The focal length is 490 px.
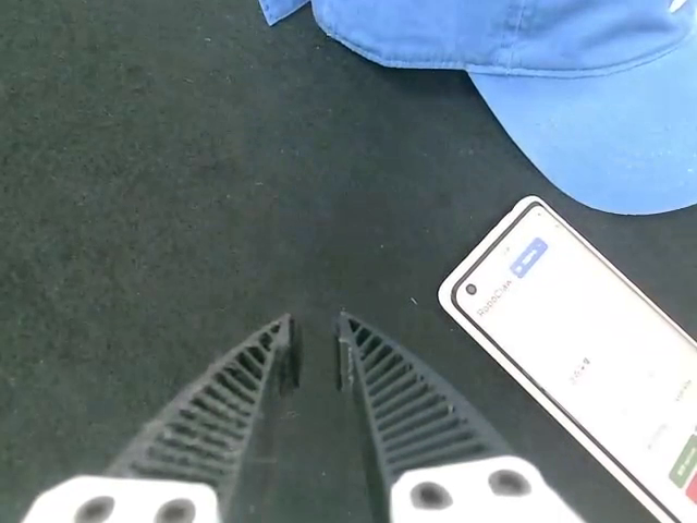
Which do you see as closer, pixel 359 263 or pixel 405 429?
pixel 405 429

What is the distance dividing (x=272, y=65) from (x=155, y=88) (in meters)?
0.05

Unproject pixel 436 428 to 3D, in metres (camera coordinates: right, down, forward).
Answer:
(0.017, 0.032, 0.092)

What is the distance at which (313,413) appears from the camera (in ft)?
0.62

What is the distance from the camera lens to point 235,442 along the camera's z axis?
88 millimetres

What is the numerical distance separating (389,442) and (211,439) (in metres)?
0.03

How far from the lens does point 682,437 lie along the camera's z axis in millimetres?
208

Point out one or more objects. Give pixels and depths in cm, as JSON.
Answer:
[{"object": "blue cap", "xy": [545, 76], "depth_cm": 22.9}, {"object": "phone", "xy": [577, 349], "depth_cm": 21.1}]

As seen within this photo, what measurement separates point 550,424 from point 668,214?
0.12 metres

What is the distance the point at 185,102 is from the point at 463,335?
156 millimetres

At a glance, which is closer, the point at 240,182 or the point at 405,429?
the point at 405,429

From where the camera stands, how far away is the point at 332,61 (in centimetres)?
23.5

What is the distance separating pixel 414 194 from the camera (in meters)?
0.22

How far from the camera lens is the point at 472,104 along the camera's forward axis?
0.786ft

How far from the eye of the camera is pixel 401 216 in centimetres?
21.8

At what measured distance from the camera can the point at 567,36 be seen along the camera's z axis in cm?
21.2

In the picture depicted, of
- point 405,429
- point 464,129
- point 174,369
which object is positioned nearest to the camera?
point 405,429

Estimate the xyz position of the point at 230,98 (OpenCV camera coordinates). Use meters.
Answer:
(-0.050, -0.070, 0.221)
